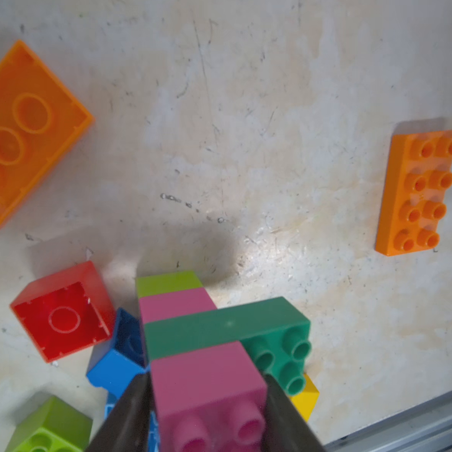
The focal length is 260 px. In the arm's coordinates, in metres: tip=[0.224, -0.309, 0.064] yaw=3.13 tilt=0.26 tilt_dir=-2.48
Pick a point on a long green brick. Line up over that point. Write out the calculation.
Long green brick: at (175, 282)
Going straight down, the gripper lands at: (177, 302)
Offset right in the picture: about -0.002 m
Offset up in the picture: about 0.018 m
Picture right, in the arm's axes = (cos(yaw), sin(yaw)) = (cos(3.13), sin(3.13)) = (-1.000, 0.012)
Picture up, in the arm's axes = (-sin(yaw), cos(yaw)) = (-0.012, -1.000)
Move = offset right * picture right + offset up * picture up = -0.002 * (-1.000, 0.012) + 0.018 * (-0.012, -1.000) = (0.002, -0.018) m
Target = tip + move = (0.224, -0.309) + (0.002, -0.018) = (0.226, -0.327) m
Length of the move = sqrt(0.002^2 + (-0.018)^2) = 0.018 m
Lined up already (within 0.02 m)? 0.018 < 0.02, so yes
